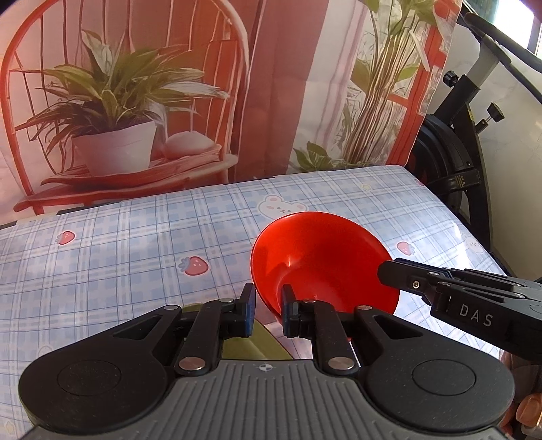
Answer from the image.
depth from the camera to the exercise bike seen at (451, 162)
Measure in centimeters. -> Approx. 58.1 centimeters.
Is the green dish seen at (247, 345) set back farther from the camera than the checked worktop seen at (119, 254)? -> No.
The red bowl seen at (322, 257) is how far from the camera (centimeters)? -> Approx. 22.3 centimeters.
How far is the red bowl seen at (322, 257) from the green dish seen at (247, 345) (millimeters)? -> Approx. 101 millimeters.
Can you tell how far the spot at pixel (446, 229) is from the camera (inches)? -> Approx. 14.0 inches.
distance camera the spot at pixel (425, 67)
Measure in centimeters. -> Approx. 41.7 centimeters.
